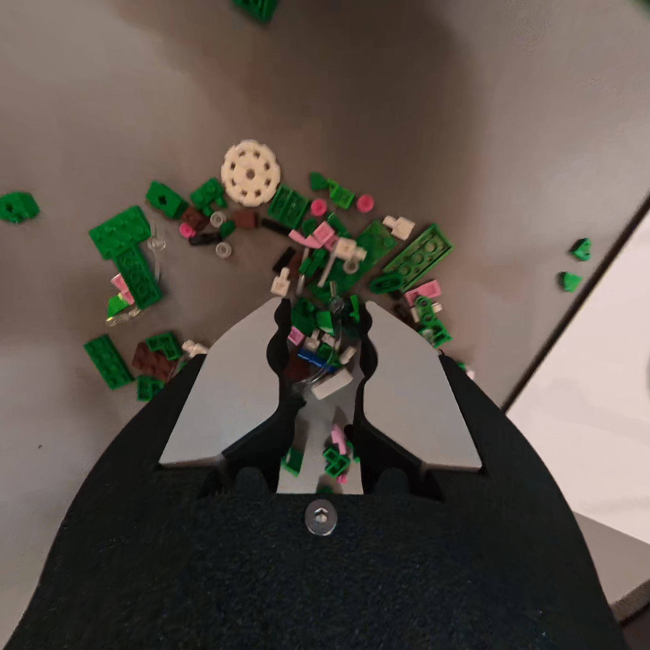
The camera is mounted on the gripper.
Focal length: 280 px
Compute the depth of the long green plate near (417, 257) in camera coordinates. The depth is 138 millimetres.
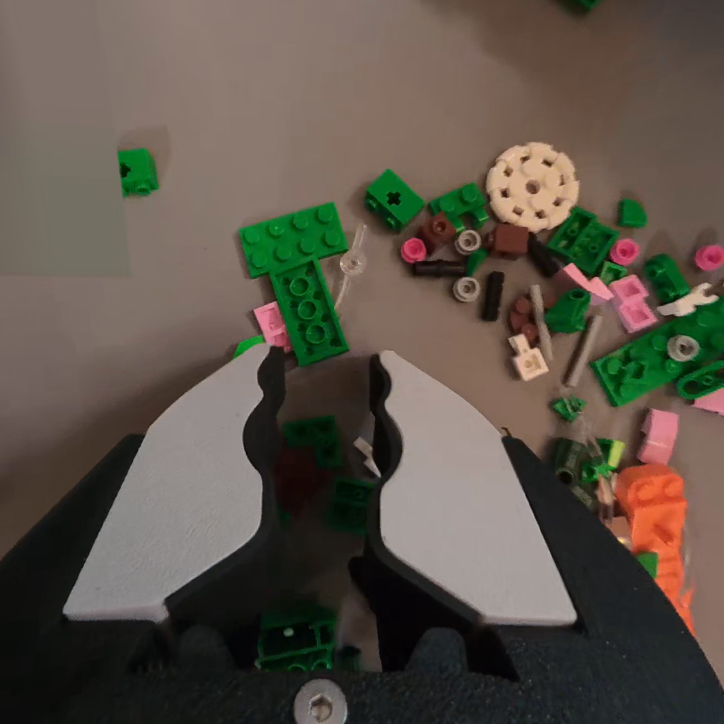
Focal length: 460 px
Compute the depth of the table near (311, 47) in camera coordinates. The depth is 157 millimetres.
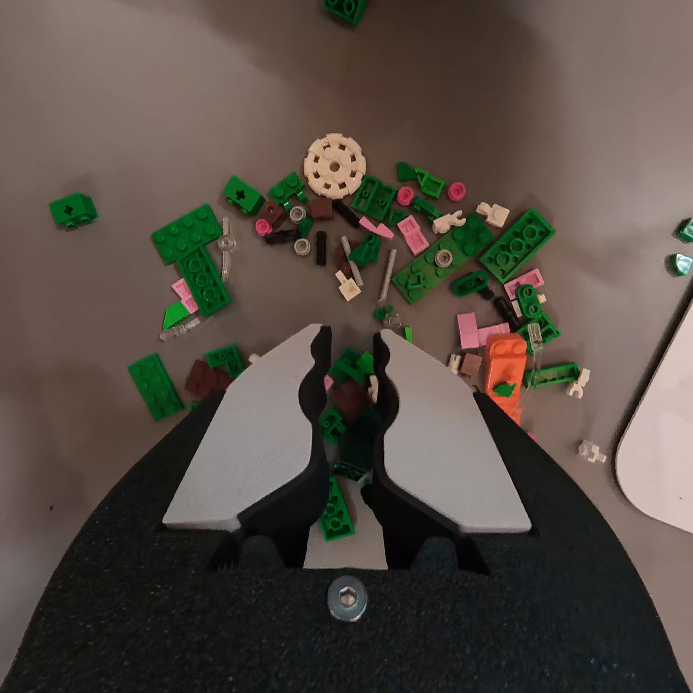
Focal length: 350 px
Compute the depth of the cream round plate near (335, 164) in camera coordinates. The depth is 166 millimetres.
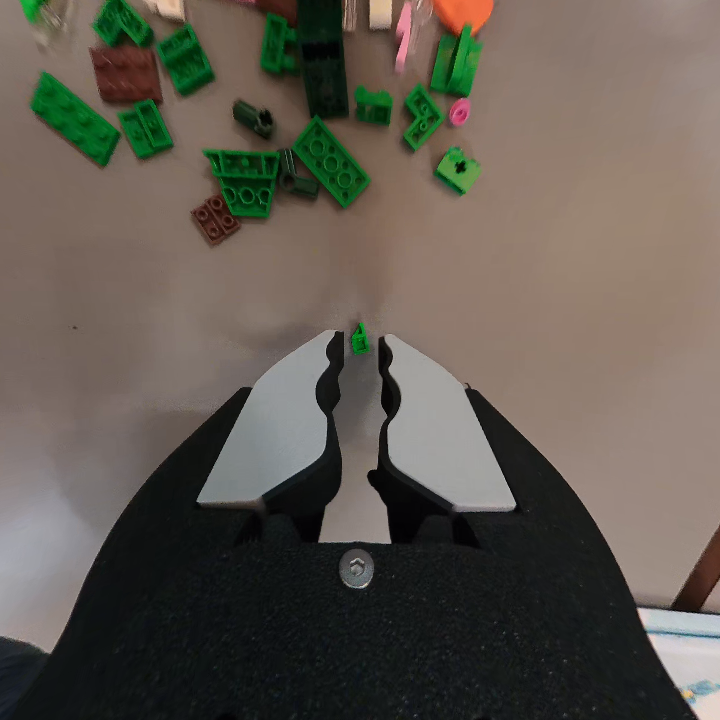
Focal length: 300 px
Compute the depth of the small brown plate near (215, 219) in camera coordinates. The depth is 137 millimetres.
